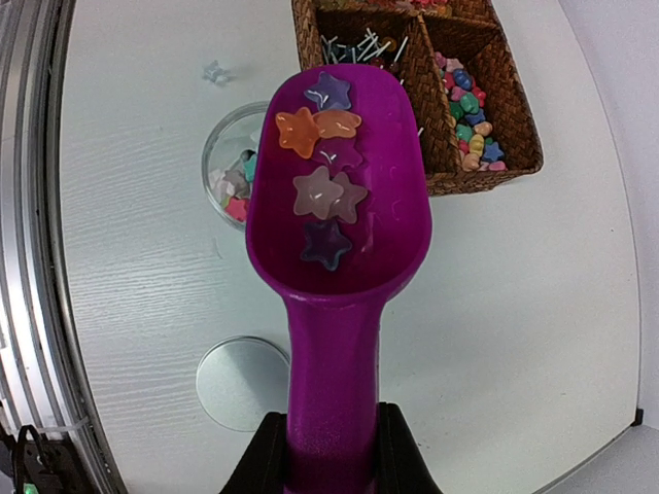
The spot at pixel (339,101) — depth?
The camera is 14.7 cm from the spot at pixel (339,101).
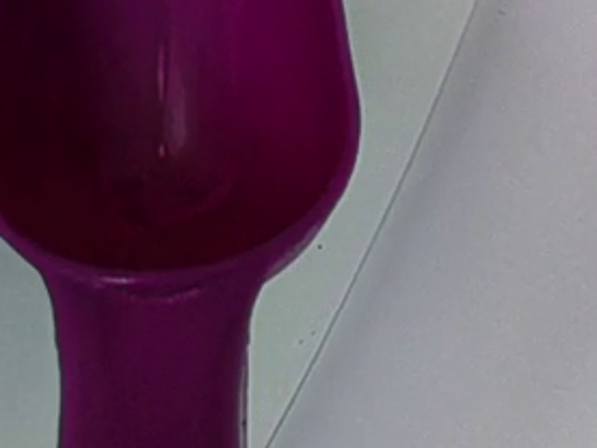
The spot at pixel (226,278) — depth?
The camera is 8.1 cm from the spot at pixel (226,278).
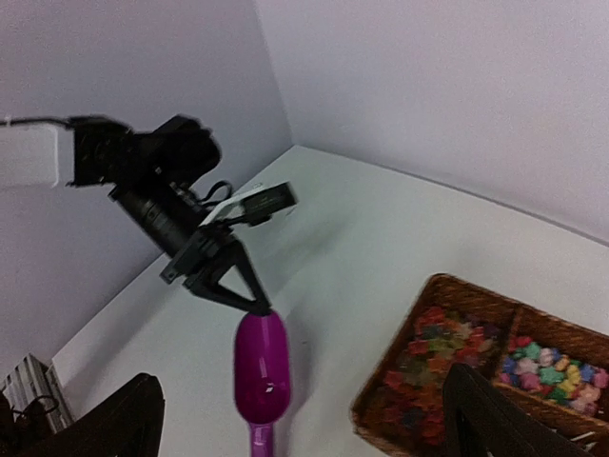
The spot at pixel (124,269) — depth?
The camera is 57.5 cm from the spot at pixel (124,269).
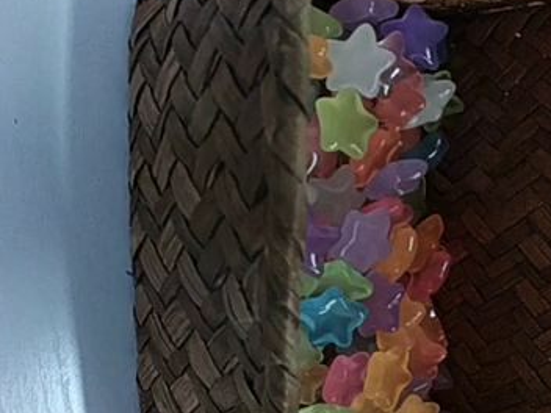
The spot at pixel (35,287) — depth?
The camera is 12.5 cm from the spot at pixel (35,287).
